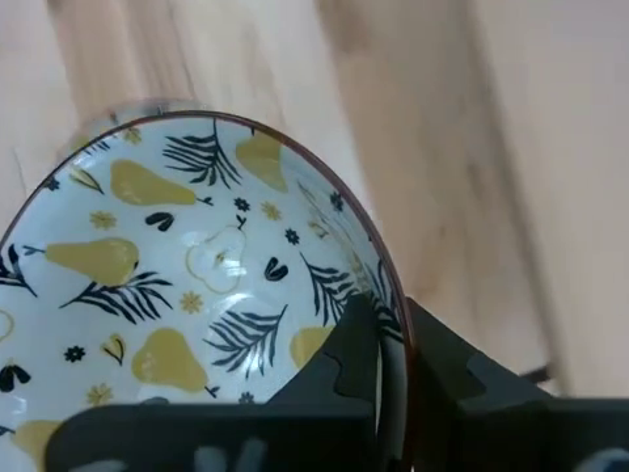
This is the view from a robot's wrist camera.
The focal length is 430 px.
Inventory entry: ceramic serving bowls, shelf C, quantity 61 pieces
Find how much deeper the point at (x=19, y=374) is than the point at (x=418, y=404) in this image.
6.0 cm
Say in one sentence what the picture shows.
The picture shows a dark gripper at the edge of a white bowl with a pear and leaf pattern, over a light wooden surface.
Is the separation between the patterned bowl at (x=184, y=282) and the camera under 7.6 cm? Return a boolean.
False
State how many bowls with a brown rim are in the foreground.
One bowl
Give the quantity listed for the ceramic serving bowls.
61 pieces
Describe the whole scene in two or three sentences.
A round white bowl decorated with yellow pears, dark leafy sprigs and small flowers is seen from above, with a dark gripper at its rim. Behind it is a pale, blurry surface with wood grain. The bowl has a thin brown edge and is cut off by the left side of the picture.
